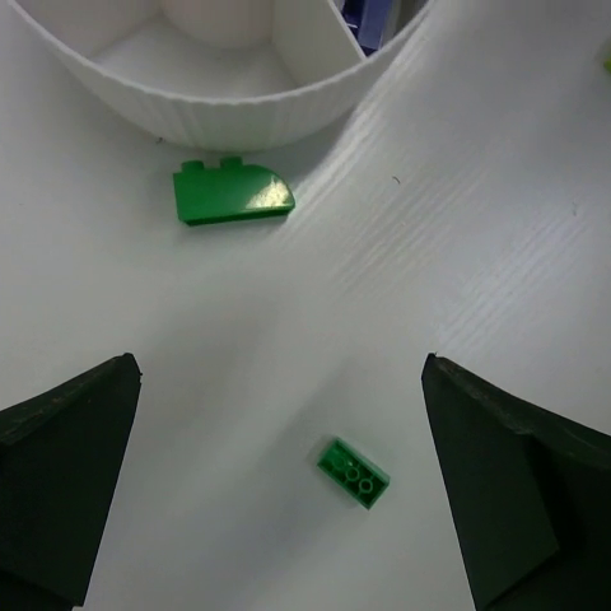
1. Robot hand: nearer to the white dish @ <233, 121> or to the small green brick @ <351, 472>?
a. the white dish
b. the small green brick
a. the white dish
2. Along the gripper's pointing direction, how far is the fingertip plane from the rounded brick @ <231, 194>?
a. 39 mm
b. 169 mm
c. 354 mm
d. 81 mm
d. 81 mm
3. Would you say the rounded brick @ <231, 194> is left or right of the gripper?
a. right
b. left
b. left
